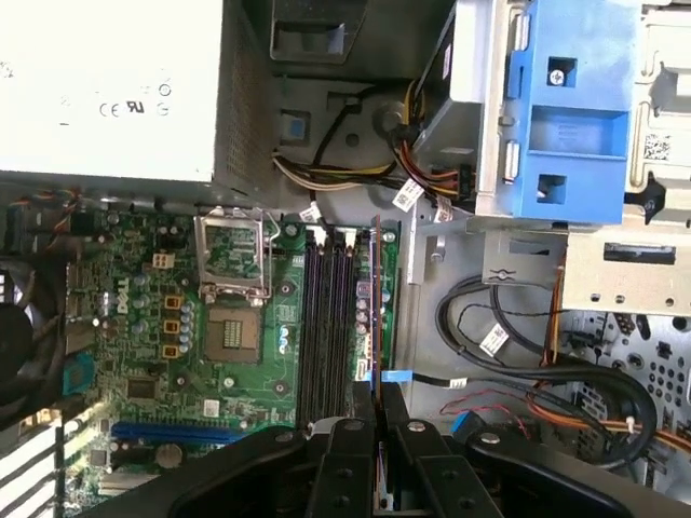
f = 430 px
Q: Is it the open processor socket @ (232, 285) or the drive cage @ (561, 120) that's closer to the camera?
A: the drive cage
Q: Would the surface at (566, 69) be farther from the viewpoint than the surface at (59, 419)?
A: no
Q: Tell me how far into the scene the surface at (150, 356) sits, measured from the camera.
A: approx. 320 mm
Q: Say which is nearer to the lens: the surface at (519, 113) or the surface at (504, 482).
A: the surface at (504, 482)
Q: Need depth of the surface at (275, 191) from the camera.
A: approx. 311 mm
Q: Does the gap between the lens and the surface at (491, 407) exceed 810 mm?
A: no
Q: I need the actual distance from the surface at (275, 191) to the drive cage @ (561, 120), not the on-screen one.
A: approx. 200 mm
